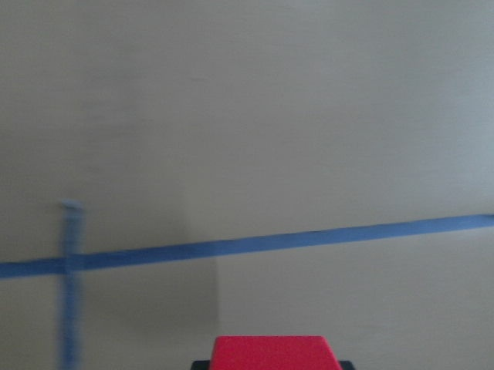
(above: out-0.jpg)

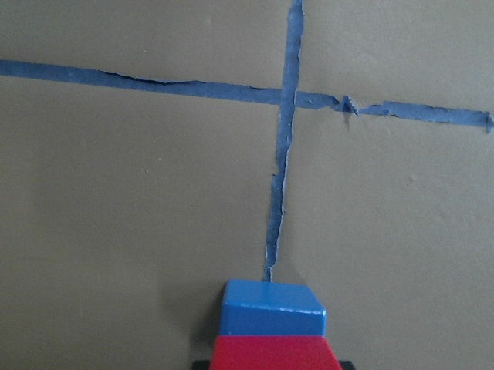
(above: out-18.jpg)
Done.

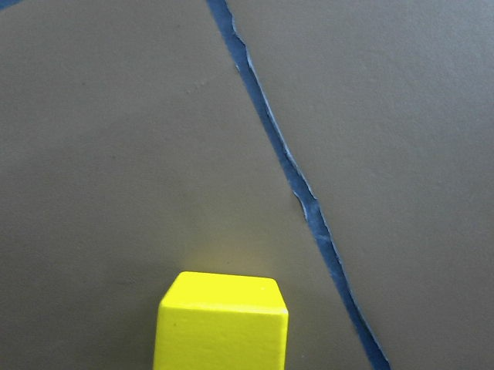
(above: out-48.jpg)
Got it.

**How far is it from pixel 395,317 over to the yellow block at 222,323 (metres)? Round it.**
Somewhere around 0.10 m.

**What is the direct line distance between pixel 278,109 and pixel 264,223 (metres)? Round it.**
Straight line: 0.06 m.

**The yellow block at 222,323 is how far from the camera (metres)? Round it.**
It's about 0.14 m away.

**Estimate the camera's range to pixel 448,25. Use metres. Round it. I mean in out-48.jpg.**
Its depth is about 0.19 m.

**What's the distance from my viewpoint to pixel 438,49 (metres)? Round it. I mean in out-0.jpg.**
It's about 0.27 m away.

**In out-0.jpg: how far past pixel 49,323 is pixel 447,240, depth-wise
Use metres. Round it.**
0.05 m, approximately.

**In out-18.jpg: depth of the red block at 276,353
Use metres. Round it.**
That's 0.15 m.

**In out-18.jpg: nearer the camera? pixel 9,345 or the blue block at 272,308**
The blue block at 272,308 is closer.

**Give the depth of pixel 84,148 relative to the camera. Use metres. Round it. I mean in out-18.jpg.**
It's 0.22 m away.

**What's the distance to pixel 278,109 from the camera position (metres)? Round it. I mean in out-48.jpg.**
Roughly 0.19 m from the viewpoint.

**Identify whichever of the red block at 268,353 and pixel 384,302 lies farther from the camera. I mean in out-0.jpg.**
It's pixel 384,302.

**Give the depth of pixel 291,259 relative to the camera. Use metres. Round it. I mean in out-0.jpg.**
0.23 m from the camera.

